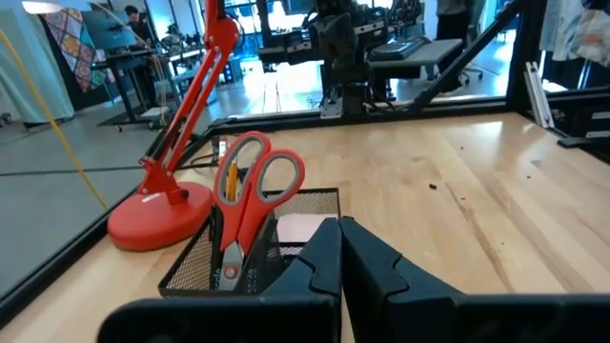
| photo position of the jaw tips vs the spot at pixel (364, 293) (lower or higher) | higher |
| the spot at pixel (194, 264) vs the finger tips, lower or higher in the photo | lower |
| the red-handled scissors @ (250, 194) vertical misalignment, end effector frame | 48 mm down |
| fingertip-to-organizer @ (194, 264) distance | 182 mm |
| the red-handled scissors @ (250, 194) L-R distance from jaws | 58 mm left |
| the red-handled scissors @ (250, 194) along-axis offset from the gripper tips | 139 mm |
